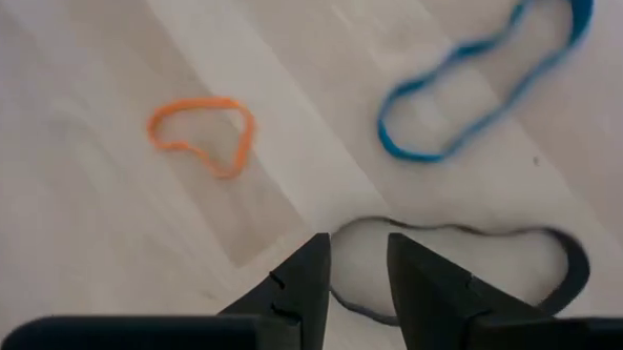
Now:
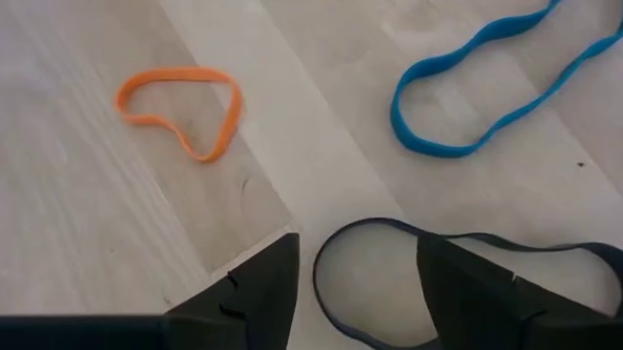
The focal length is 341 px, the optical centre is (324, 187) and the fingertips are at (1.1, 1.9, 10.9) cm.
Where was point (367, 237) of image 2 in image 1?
[362, 232]
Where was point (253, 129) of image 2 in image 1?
[265, 148]
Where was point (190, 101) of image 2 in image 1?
[210, 127]
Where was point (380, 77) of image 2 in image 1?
[367, 96]
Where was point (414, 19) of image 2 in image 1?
[394, 42]
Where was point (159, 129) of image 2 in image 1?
[186, 153]
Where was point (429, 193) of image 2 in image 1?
[413, 192]
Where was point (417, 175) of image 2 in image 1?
[403, 177]
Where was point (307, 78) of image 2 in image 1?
[306, 101]
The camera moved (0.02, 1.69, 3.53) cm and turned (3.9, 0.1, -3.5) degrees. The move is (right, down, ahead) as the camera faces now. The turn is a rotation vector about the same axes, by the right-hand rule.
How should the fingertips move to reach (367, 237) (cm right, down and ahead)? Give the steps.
Same point in image 1: (362, 232)
Lens distortion: small
With the camera's turn undone = (362, 232) rotated by (-3.9, -0.1, 3.5) degrees = (358, 258)
Parallax in y = 258 - 237 = 21 px
Pixels from centre = 258 - 187 = 71 px
Depth = (focal length * move down - pixels from centre * move ahead) / parallax = (341 * 1.69 - 71 * 3.53) / 21 = (576.29 - 250.63) / 21 = 325.66 / 21 = 15.5 cm
Right of the camera = (x - centre x) * depth / focal length = (367 - 324) * 15.5 / 341 = 2.0 cm
Down from the camera = (y - centre y) * depth / focal length = (237 - 187) * 15.5 / 341 = 2.3 cm
From the fingertips = (right, down, depth) - fingertips = (2.0, 2.3, 15.5) - (1.1, 1.9, 10.9) = (0.9, 0.4, 4.6) cm
Between the fingers? no
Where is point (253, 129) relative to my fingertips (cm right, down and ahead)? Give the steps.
Same point in image 1: (265, 148)
Lens distortion: small
With the camera's turn undone = (265, 148) rotated by (-3.9, -0.1, 3.5) degrees = (267, 168)
Parallax in y = 168 - 129 = 39 px
Pixels from centre = 168 - 187 = -19 px
Depth = (focal length * move down - pixels from centre * move ahead) / parallax = (341 * 1.69 - (-19) * 3.53) / 39 = (576.29 - (-67.07)) / 39 = 643.36 / 39 = 16.5 cm
Right of the camera = (x - centre x) * depth / focal length = (253 - 324) * 16.5 / 341 = -3.4 cm
Down from the camera = (y - centre y) * depth / focal length = (129 - 187) * 16.5 / 341 = -2.8 cm
From the fingertips = (right, down, depth) - fingertips = (-3.4, -2.8, 16.5) - (1.1, 1.9, 10.9) = (-4.5, -4.7, 5.6) cm
Between the fingers? no
